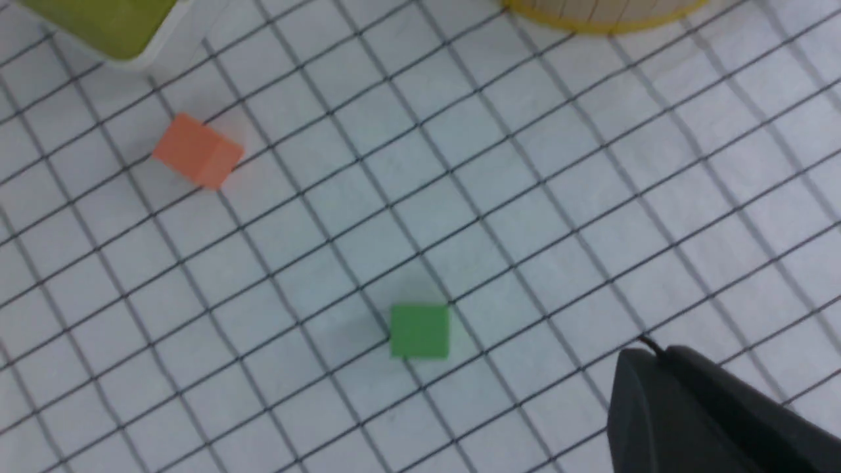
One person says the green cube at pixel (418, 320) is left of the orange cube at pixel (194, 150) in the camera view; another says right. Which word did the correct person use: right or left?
right
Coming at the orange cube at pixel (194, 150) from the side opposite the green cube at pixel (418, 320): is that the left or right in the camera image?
left
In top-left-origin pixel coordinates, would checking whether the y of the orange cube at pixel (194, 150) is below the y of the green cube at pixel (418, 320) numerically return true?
yes
